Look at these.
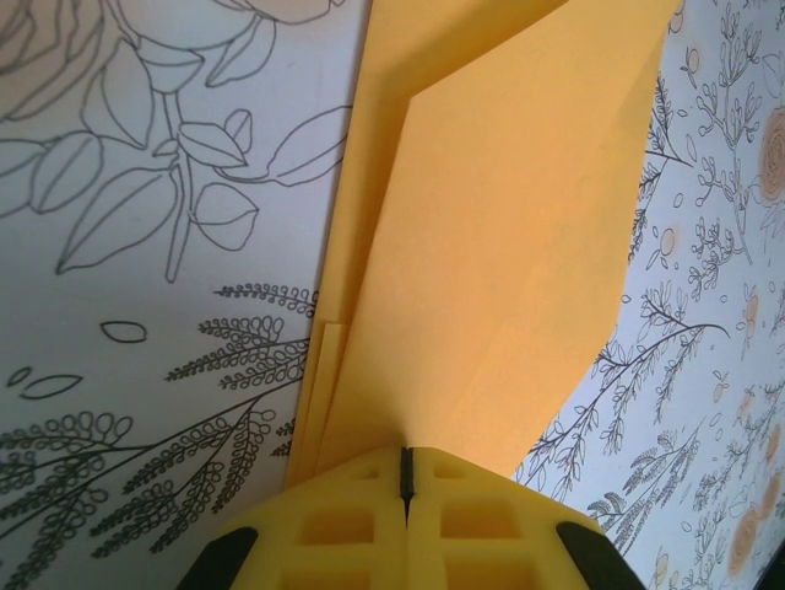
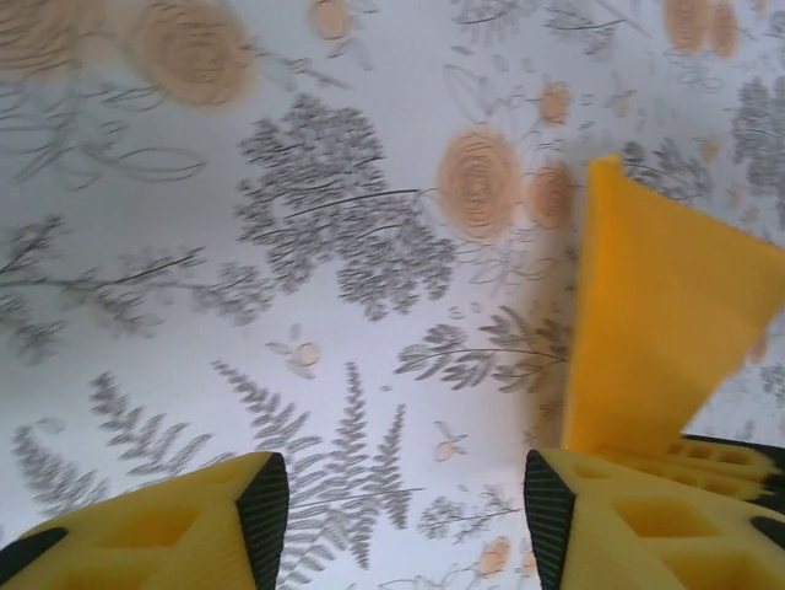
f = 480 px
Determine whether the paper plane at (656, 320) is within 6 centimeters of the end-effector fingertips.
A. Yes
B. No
B.
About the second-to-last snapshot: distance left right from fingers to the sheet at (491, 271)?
Right: 1.8 centimeters.
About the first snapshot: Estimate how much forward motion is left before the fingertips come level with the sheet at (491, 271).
2.3 centimeters.
